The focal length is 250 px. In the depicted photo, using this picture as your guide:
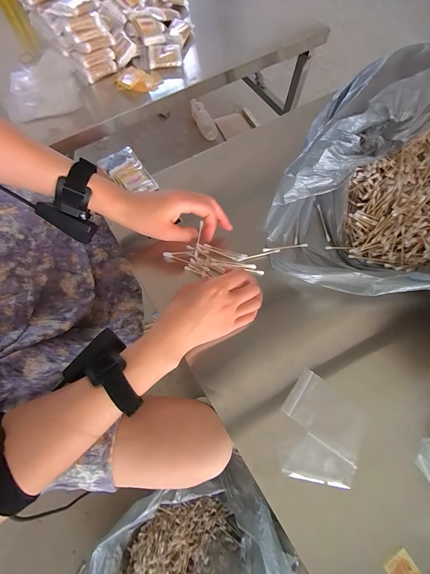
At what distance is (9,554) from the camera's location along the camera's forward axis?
2.215ft

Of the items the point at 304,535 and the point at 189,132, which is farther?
the point at 189,132

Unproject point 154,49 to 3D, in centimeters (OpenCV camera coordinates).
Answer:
(-13.5, -53.5, 55.8)

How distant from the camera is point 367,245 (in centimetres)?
39.2

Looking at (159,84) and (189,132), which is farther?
(189,132)

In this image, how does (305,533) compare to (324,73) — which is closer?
(305,533)

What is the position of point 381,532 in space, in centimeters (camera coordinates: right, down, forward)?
(19.4, 28.5, 28.9)

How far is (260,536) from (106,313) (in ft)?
1.96

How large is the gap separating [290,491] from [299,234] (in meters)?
0.35

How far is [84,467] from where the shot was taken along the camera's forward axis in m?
0.26

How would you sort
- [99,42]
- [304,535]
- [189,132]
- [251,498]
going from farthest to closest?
[189,132] → [251,498] → [99,42] → [304,535]

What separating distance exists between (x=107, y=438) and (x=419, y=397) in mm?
418

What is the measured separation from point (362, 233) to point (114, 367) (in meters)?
0.41

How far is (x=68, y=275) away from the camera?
43.9 centimetres

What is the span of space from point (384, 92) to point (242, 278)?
345mm

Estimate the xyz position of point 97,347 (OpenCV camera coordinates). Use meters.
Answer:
(-0.139, 0.072, 0.292)

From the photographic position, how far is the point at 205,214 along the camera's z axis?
1.075 feet

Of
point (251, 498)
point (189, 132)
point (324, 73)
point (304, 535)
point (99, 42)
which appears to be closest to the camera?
point (304, 535)

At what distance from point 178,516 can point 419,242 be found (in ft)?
2.66

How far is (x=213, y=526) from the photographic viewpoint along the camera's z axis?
0.63 metres

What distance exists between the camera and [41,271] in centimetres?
42.0

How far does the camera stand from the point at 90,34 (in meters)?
0.51

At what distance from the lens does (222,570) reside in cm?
58.2
